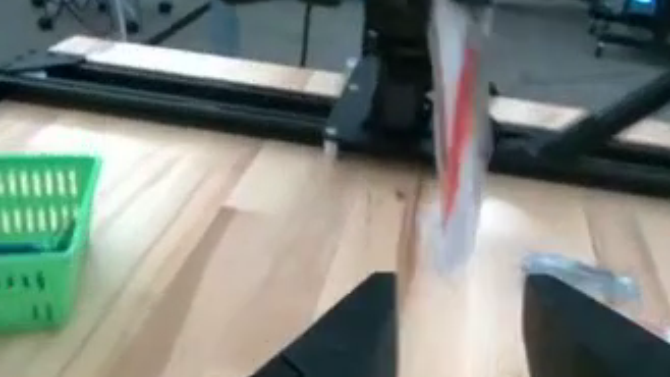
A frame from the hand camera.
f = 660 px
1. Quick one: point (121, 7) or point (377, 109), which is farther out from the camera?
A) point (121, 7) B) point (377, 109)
A
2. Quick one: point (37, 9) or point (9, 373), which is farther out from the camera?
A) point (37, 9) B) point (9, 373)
A
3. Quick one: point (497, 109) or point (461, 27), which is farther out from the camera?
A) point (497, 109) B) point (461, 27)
A
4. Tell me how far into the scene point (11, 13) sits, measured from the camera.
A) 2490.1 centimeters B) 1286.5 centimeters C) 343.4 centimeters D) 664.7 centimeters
C
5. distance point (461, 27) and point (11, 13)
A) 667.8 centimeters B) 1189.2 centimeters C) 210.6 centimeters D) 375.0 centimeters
D
